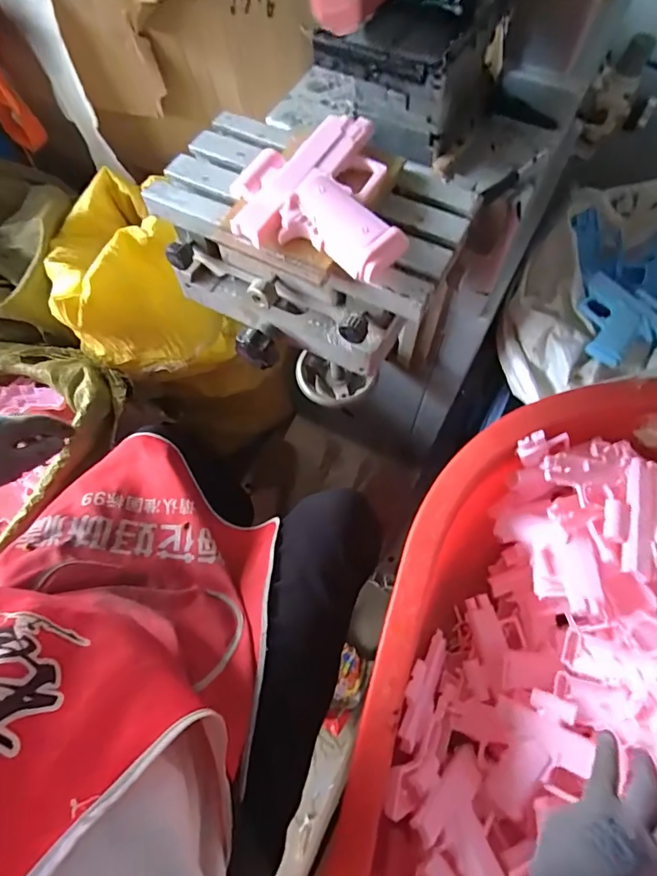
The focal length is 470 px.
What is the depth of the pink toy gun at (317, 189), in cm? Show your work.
Endpoints: (230, 230), (400, 230)
Real size ≈ 12.0 cm
Size in the image = 400 − 230 = 170 px
Depth = focal length × real size ÷ size in the image = 470 × 12.0 ÷ 170 = 33.2 cm
